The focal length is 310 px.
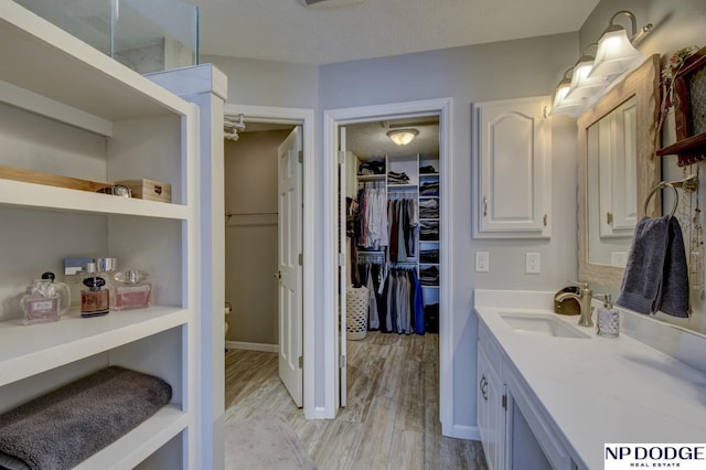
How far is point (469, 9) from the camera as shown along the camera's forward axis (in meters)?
1.62

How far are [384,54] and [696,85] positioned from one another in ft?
4.97

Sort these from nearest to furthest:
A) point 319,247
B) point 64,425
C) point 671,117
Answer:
1. point 64,425
2. point 671,117
3. point 319,247

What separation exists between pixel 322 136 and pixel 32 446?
191 centimetres

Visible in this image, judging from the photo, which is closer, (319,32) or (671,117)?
(671,117)

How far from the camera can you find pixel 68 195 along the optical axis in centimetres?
60

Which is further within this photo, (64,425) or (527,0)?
(527,0)

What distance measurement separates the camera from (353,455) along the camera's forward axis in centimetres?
181

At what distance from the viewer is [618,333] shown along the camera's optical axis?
1.31 metres

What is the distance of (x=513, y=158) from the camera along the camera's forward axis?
6.08 feet

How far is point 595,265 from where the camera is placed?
1594mm

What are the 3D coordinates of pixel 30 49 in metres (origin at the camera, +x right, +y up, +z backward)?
(-0.62, 0.35, -0.60)

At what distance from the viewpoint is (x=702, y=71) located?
987mm

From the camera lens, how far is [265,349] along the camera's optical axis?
11.1ft

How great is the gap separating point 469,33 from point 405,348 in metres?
3.00

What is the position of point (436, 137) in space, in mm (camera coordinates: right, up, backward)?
(934, 1095, -3521)

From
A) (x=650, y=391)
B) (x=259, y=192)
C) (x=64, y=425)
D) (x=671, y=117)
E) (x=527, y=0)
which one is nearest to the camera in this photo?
(x=64, y=425)

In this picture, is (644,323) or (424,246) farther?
(424,246)

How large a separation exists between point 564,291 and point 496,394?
0.74m

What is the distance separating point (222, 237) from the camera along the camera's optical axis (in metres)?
0.99

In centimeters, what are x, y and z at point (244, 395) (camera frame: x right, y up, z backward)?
(-86, -127, -249)

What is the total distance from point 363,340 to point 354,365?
2.51 ft

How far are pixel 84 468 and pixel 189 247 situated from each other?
1.70 ft
